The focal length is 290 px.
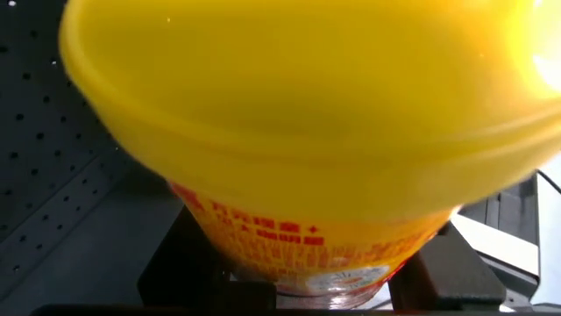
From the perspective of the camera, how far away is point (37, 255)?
305mm

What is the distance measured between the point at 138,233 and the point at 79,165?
0.10 metres

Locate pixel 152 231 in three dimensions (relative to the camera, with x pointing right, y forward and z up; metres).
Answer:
(-0.144, 0.326, -0.078)

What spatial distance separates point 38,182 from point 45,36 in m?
0.14

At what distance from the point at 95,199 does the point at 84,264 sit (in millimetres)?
76

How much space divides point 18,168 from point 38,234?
0.08m

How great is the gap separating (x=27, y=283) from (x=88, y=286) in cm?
6.2

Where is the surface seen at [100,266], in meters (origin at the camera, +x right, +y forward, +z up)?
(-0.189, 0.302, -0.109)

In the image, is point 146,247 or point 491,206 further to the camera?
point 491,206

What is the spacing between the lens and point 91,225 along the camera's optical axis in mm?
329

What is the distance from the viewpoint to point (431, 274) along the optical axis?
0.07 metres

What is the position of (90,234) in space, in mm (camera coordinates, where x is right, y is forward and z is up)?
(-213, 323, -81)

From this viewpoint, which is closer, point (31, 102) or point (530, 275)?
point (31, 102)

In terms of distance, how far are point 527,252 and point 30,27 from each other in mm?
645

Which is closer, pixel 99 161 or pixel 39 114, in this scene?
pixel 39 114

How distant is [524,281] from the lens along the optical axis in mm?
409

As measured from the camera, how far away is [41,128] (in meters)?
0.26

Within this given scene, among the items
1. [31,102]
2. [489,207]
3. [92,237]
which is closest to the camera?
[31,102]

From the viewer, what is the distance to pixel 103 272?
29.8cm

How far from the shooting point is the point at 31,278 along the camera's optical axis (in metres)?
0.29

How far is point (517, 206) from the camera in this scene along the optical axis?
478 mm

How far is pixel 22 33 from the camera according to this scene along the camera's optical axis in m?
0.23

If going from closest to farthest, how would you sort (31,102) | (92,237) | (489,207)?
(31,102) → (92,237) → (489,207)
